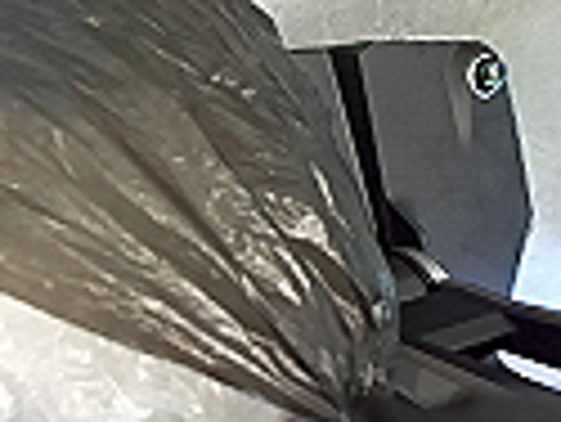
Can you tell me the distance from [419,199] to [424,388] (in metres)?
0.294

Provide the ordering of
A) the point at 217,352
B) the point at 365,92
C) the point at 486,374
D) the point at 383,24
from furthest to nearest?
the point at 383,24
the point at 365,92
the point at 486,374
the point at 217,352

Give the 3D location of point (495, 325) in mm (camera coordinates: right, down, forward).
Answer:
(161, 87, 324)

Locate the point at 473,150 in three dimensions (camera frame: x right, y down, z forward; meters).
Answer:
(0.254, -0.081, 0.567)

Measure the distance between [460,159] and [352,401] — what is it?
19.01 inches

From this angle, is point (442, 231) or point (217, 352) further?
point (442, 231)

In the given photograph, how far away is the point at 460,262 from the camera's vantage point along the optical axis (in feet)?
1.809

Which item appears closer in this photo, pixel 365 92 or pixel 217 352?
pixel 217 352

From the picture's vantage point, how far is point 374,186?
1.711 ft

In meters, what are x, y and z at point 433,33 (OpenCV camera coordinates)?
(0.324, -0.381, 0.908)

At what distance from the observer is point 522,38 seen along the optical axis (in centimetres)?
101.1

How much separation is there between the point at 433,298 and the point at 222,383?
12.01 inches

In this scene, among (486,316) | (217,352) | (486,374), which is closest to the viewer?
(217,352)

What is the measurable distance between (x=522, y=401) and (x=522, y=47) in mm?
1062

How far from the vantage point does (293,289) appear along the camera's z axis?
134 mm

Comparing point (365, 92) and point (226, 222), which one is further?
point (365, 92)

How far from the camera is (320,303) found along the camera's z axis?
0.139m

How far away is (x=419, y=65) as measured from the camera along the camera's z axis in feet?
1.777

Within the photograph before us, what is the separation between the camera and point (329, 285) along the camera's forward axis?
5.64 inches

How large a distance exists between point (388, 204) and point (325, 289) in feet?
1.283

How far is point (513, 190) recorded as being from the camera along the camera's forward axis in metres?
0.592

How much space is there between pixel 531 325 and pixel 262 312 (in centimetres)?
27.3

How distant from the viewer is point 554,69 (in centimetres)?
105.7
